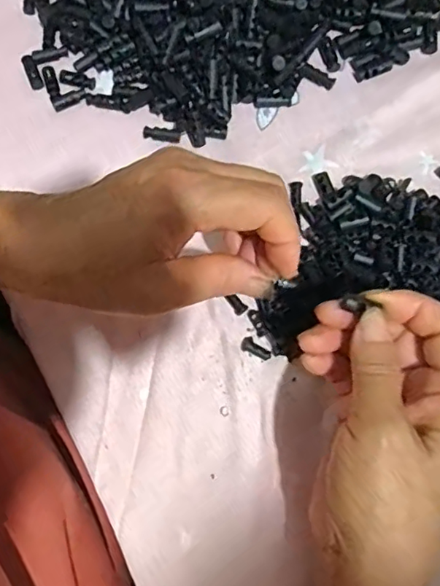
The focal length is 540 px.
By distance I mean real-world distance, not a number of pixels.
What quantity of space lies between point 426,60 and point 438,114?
1.69 inches

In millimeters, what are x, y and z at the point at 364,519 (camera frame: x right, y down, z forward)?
(60, 95, 228)

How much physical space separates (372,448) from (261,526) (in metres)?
0.10

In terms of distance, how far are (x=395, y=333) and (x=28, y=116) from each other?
0.28m

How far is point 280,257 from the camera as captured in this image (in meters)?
0.26

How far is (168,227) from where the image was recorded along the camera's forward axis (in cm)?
22.9

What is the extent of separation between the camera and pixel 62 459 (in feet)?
1.04

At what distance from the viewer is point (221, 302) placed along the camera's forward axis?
1.102 ft

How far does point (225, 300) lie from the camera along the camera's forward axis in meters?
0.34

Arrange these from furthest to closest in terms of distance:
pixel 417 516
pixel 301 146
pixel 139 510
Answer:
pixel 301 146, pixel 139 510, pixel 417 516

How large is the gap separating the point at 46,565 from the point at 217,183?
0.20 meters

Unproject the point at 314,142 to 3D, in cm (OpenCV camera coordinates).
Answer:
(6.3, -10.1, 36.2)

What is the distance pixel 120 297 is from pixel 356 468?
0.13 m

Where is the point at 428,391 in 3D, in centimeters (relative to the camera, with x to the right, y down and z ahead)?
(9.5, 4.5, 24.8)

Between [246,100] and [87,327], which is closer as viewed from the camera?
[87,327]

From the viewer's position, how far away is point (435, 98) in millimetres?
372

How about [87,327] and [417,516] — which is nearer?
[417,516]

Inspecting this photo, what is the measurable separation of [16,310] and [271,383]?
16.4cm

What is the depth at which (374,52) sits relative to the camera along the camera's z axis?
371mm

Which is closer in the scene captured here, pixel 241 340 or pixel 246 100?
pixel 241 340

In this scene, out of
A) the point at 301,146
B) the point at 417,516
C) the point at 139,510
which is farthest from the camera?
the point at 301,146

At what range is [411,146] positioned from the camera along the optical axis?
0.36 m

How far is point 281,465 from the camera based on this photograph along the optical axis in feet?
1.03
